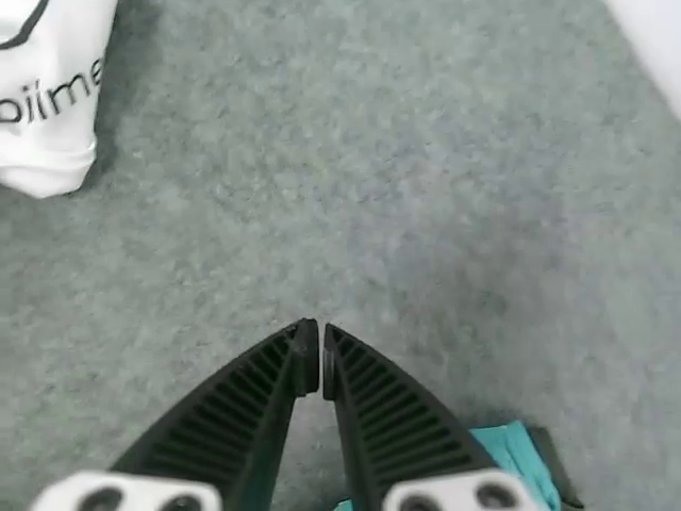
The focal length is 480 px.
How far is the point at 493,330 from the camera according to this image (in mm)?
328

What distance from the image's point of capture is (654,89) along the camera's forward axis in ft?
1.152

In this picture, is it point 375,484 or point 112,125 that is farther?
point 112,125

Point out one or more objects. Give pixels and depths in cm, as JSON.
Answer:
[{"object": "grey bench", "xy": [426, 160], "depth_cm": 30.4}]

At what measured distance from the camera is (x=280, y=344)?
0.122 metres

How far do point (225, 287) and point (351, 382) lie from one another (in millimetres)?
183

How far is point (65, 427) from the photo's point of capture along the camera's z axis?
0.260m

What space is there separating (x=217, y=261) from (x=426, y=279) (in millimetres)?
131

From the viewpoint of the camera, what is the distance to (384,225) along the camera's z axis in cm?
30.0

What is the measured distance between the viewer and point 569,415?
0.352 meters

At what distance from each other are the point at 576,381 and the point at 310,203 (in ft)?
0.767

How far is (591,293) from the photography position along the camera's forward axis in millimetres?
348

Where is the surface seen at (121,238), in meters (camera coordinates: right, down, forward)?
(-0.123, -0.009, 0.259)

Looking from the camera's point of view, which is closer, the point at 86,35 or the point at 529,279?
the point at 86,35

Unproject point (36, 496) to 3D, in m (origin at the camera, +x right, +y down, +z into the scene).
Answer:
(-0.171, 0.130, 0.258)

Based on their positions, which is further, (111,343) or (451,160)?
(451,160)

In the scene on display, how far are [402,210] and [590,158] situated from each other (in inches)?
5.74

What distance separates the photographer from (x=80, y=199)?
0.826ft
